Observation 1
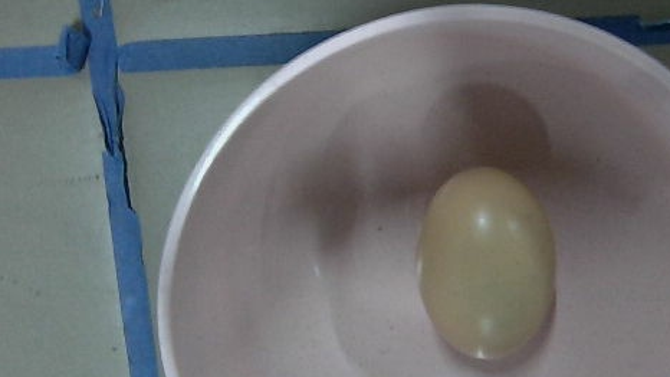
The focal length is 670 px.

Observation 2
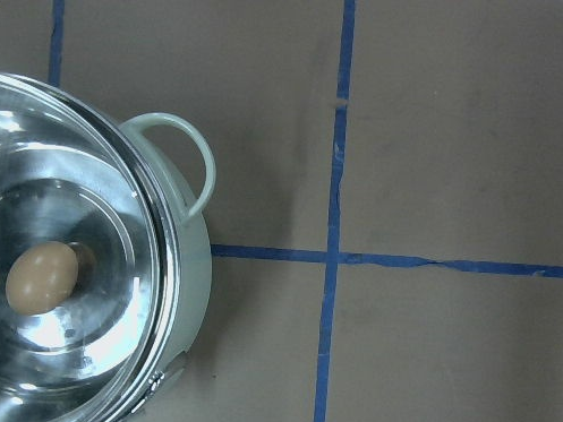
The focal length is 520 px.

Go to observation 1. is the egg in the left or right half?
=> Right
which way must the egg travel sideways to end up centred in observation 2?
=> Right
